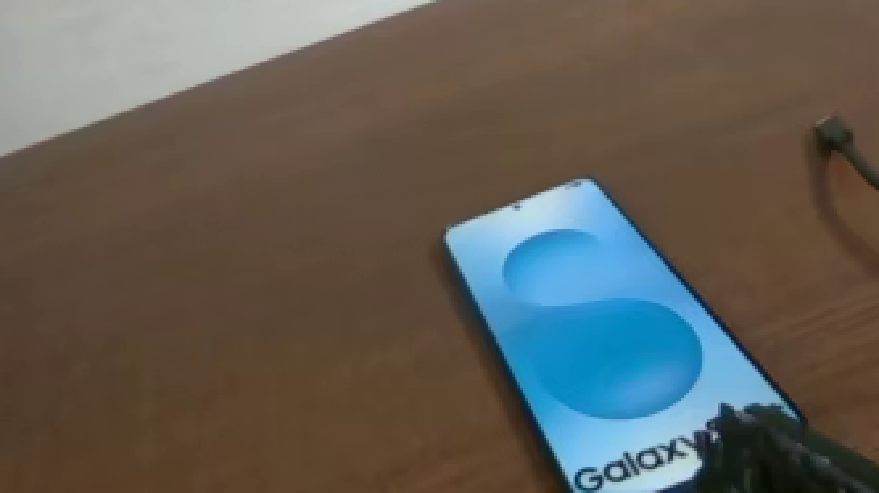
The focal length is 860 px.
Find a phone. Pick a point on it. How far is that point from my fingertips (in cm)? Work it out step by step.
Where the fingertips would meet: pixel (322, 445), depth ≈ 9.5 cm
Phone: pixel (626, 359), depth ≈ 30.0 cm
Forward = object depth - fingertip depth = 30.0 - 9.5 = 20.5 cm
Right of the fingertips ≈ 10.5 cm
Down from the fingertips ≈ 4.3 cm
Total distance = √(forward² + right² + down²) = √(20.5² + 10.5² + 4.3²) = 23.4 cm
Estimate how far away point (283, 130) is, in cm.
53.5
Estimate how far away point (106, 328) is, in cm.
42.0
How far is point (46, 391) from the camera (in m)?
0.39
